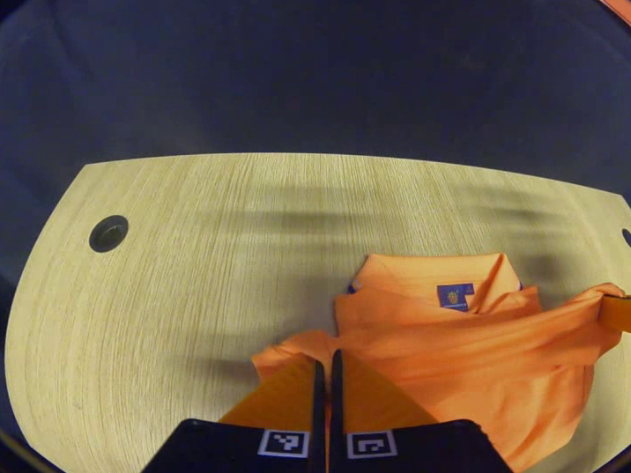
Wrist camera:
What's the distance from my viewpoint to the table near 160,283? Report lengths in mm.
256 millimetres

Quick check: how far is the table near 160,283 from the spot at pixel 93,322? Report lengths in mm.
99 millimetres

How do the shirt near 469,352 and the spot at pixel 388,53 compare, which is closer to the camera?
The shirt near 469,352

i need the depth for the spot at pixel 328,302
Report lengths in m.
0.254 metres

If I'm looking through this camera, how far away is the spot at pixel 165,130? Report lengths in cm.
32.6 centimetres

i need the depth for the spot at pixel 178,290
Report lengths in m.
0.253 metres

